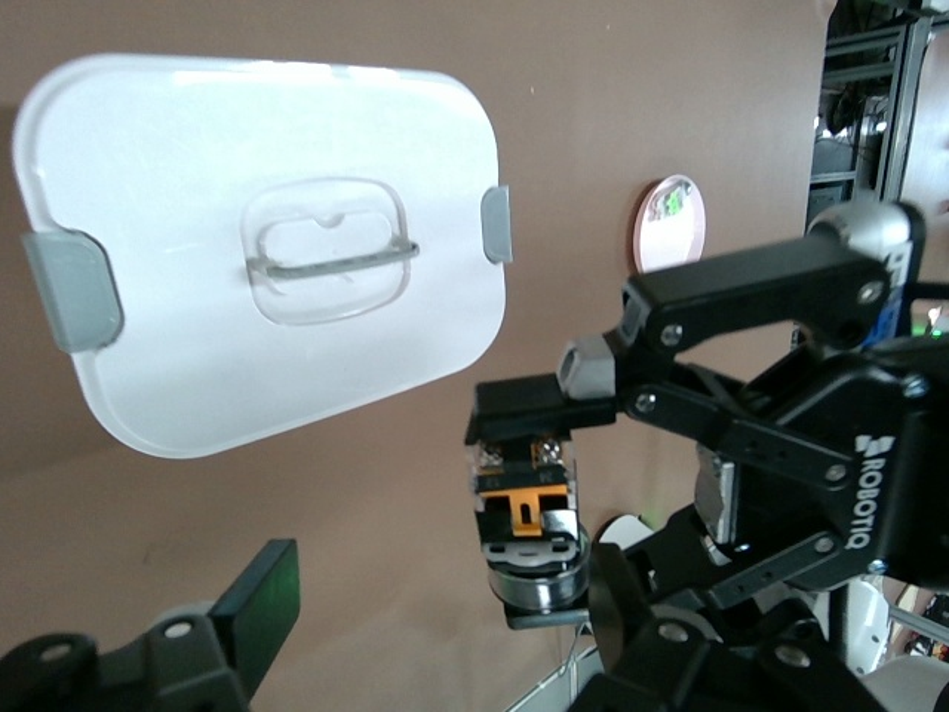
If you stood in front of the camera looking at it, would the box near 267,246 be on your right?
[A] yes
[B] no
A
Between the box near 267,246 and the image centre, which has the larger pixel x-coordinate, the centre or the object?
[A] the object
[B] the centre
B
